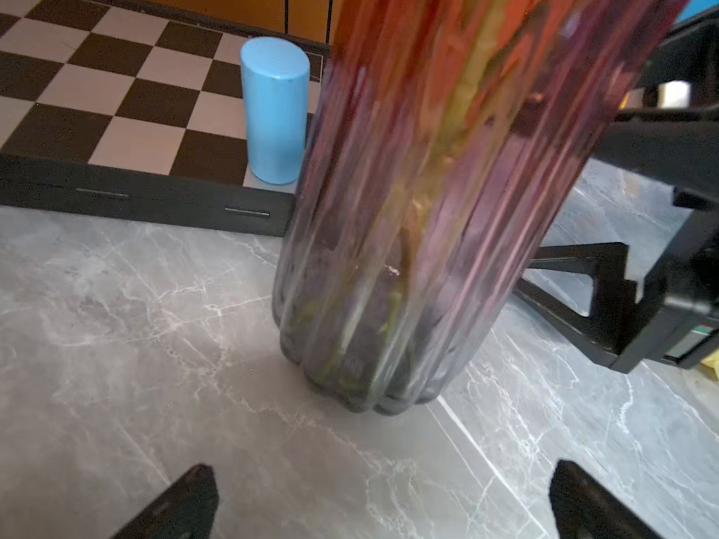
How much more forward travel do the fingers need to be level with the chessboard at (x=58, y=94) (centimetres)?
Looking down the gripper's axis, the fingertips are behind the chessboard at (x=58, y=94) by 14.8 cm.
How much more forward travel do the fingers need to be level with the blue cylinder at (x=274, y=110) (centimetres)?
Looking down the gripper's axis, the fingertips are behind the blue cylinder at (x=274, y=110) by 11.3 cm.
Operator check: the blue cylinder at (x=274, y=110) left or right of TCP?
In the photo, the blue cylinder at (x=274, y=110) is found to the left of the gripper.
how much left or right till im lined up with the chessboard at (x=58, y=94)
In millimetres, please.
I need to move sideways to line up with the chessboard at (x=58, y=94), and the move is 175 mm to the left.
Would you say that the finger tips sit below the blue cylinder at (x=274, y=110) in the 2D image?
Yes.
